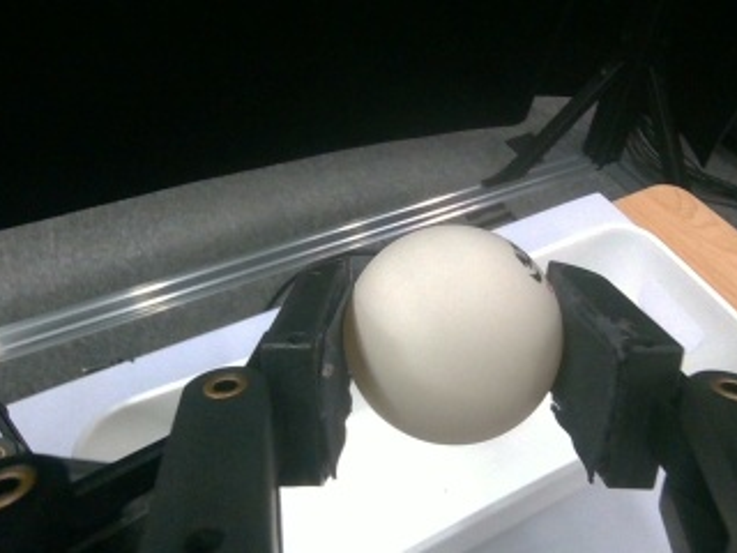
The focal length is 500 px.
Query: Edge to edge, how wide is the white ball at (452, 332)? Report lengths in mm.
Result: 38 mm
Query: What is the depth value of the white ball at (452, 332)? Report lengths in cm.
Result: 8.2 cm from the camera.
